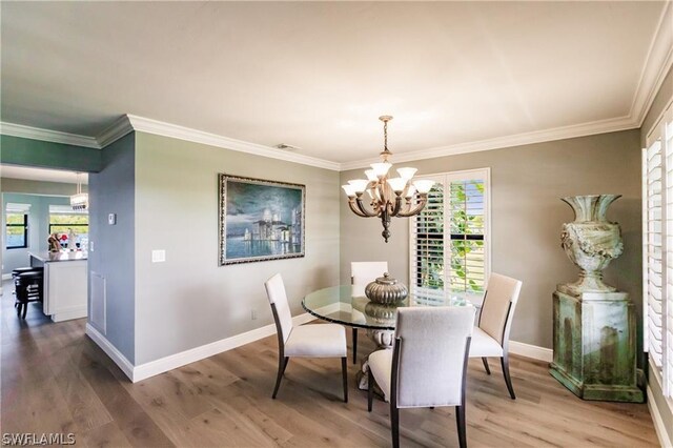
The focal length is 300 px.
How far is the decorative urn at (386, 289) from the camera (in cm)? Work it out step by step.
Opposite edges: (364, 289), (407, 289)
Real size ≈ 38.6 cm
Size in the image = 407 - 364 = 43 px
Distance = focal length * real size / size in the image = 300 * 38.6 / 43 = 269.3 cm
